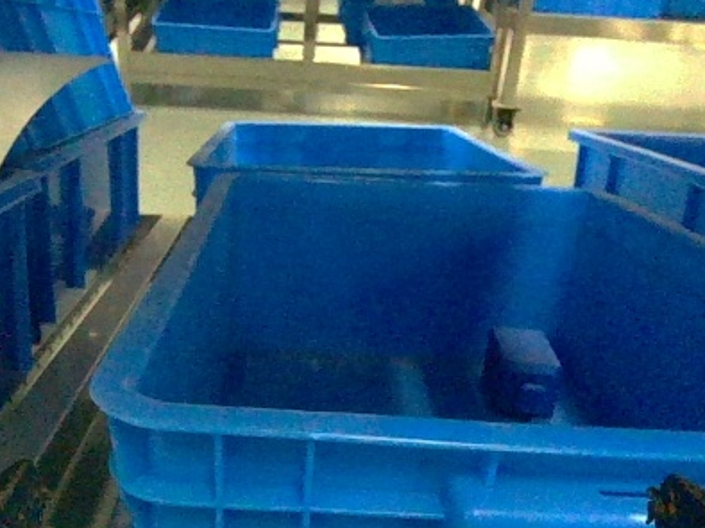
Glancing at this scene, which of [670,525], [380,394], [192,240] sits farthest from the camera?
[380,394]

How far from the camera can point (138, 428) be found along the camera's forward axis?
0.197 m

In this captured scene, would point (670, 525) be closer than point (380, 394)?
Yes

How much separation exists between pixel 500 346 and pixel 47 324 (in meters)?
0.398

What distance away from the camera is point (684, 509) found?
0.308 feet

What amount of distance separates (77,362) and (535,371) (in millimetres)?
368

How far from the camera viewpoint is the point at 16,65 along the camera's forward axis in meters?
0.552

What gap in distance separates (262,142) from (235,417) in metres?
0.873

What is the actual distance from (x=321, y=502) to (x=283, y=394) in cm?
37.1

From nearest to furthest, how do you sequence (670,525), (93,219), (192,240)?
(670,525) < (192,240) < (93,219)

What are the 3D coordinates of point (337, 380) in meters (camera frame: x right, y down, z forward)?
(-0.013, 0.097, 0.596)

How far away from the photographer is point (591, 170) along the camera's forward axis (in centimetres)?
101.1

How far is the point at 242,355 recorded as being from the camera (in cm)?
62.2

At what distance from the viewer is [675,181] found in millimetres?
787

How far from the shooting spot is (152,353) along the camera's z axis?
239 millimetres

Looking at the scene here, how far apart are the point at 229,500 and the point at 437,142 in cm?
88.7

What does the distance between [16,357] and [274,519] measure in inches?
16.18

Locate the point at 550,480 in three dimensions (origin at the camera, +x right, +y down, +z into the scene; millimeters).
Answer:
(57, 63, 209)

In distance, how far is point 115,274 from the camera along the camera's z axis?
2.728 ft

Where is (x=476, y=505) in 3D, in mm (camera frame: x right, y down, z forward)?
(34, 67, 196)

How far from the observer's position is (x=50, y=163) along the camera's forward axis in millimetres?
621

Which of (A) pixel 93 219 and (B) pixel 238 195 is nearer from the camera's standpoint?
(B) pixel 238 195
